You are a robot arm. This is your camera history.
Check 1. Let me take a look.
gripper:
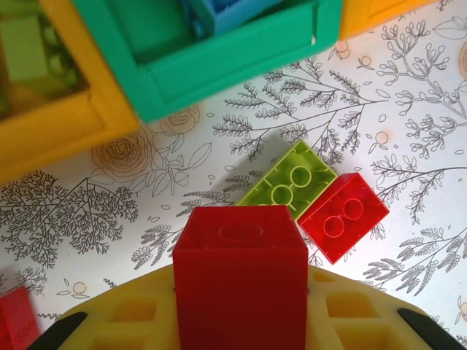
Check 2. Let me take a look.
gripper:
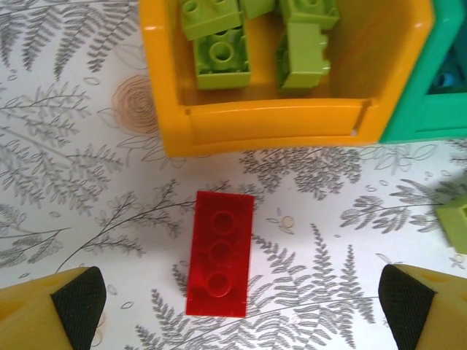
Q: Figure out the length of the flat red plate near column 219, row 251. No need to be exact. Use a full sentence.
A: The real-world length of the flat red plate near column 219, row 251 comes to approximately 6 centimeters.
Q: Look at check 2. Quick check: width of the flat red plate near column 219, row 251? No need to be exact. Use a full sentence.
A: To fit around the flat red plate near column 219, row 251, the fingers should spread 3 centimeters.
